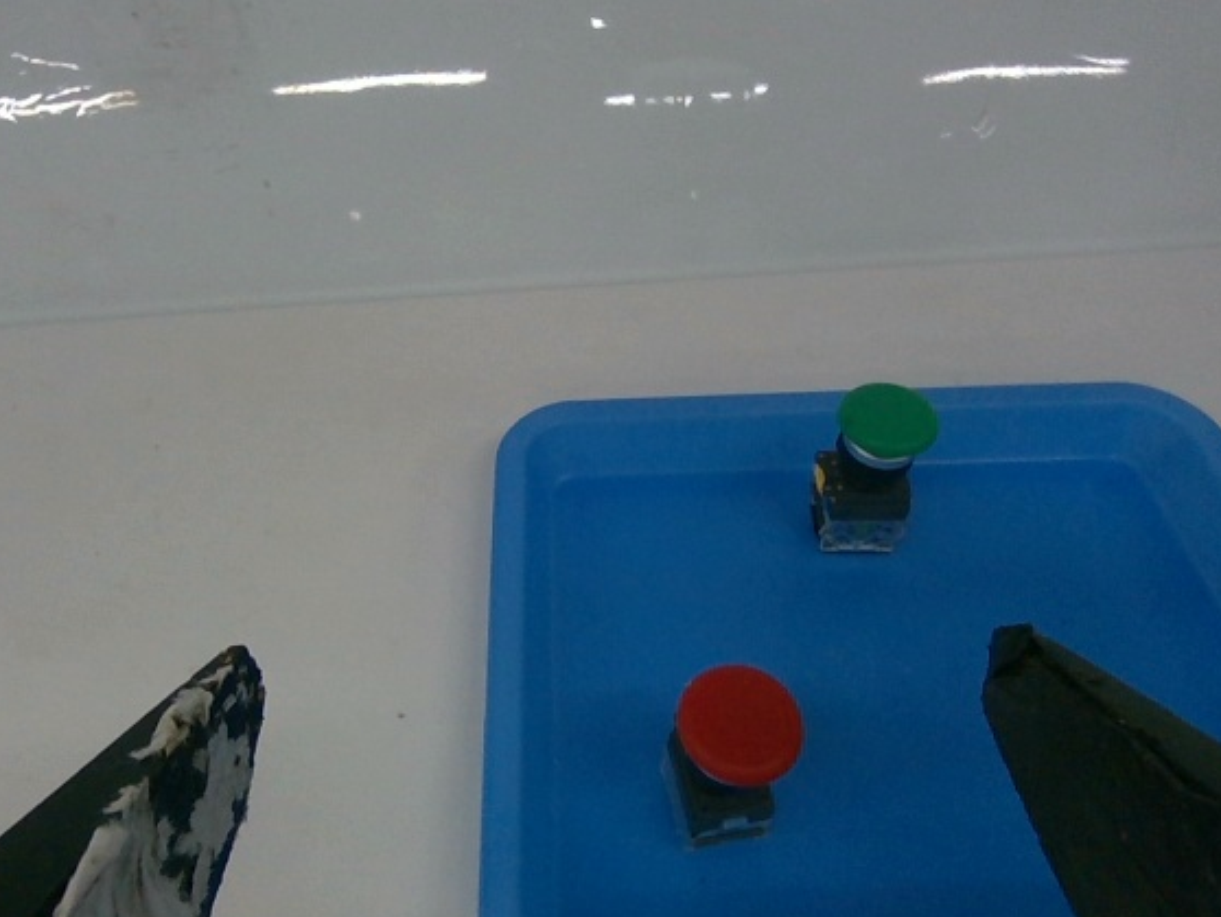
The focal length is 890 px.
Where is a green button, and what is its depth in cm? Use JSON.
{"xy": [887, 419], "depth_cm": 34.1}
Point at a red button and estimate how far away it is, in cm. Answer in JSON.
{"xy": [740, 732], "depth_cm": 26.4}
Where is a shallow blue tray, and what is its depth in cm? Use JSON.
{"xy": [657, 556], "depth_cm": 39.4}
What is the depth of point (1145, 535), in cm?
39.1
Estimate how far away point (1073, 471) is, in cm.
41.5
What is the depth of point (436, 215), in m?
0.517
